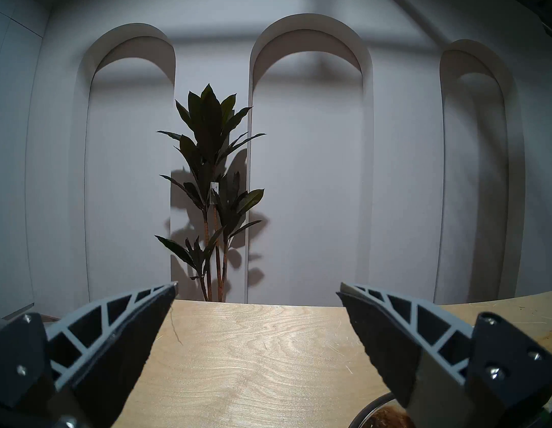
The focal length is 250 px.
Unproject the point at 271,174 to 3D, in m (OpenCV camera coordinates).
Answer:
(-0.032, -0.281, 1.743)

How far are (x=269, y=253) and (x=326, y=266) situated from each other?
42.8cm

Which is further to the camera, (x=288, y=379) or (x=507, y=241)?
(x=507, y=241)

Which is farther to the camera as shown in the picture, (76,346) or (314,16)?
(314,16)

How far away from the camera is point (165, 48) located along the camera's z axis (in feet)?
5.456

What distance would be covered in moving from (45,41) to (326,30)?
2217 millimetres

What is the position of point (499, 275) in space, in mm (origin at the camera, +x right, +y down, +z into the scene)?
(1868, 506, 1799)

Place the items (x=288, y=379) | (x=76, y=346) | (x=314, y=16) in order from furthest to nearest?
(x=314, y=16) > (x=288, y=379) > (x=76, y=346)

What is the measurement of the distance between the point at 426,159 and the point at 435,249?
0.605 m

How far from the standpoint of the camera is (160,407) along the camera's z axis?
8.33 inches

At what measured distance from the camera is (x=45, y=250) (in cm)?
155.7

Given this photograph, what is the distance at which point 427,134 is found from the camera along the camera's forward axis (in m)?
1.550

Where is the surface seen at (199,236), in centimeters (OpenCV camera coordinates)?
(-48.6, 14.2, 155.4)

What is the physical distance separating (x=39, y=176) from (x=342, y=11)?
8.054ft

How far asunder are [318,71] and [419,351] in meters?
1.969

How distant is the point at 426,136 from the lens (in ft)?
5.089

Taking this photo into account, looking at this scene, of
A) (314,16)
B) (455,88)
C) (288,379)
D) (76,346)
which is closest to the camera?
(76,346)

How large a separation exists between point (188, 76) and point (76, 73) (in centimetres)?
88.4

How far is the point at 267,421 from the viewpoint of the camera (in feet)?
0.683

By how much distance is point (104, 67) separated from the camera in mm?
1658

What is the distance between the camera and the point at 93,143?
5.561 feet

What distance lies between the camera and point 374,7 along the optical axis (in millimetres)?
1499
